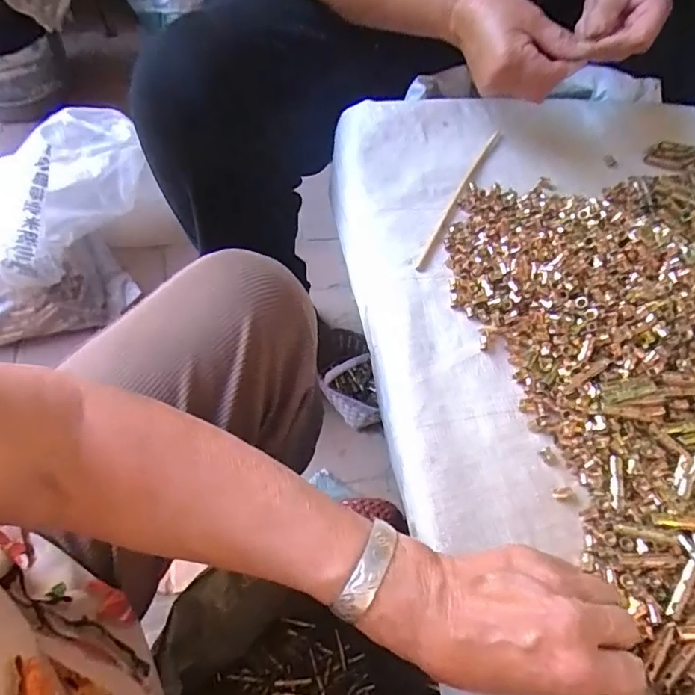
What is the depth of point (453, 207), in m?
0.507
